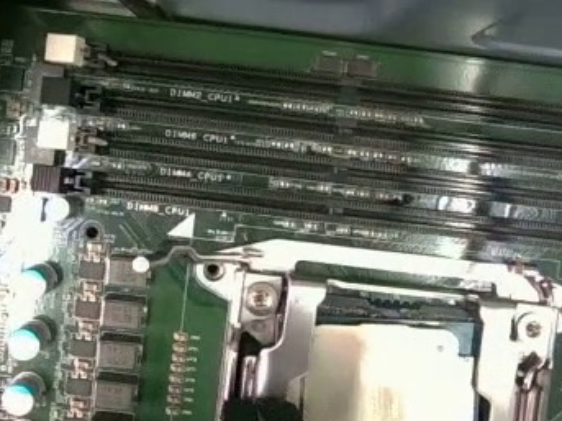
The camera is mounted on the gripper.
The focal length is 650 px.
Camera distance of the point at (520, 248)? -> 17.6 cm
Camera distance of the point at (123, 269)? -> 15.8 cm
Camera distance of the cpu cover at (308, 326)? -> 16.5 cm
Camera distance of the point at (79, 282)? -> 16.4 cm
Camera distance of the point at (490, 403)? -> 17.2 cm
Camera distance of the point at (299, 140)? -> 16.7 cm
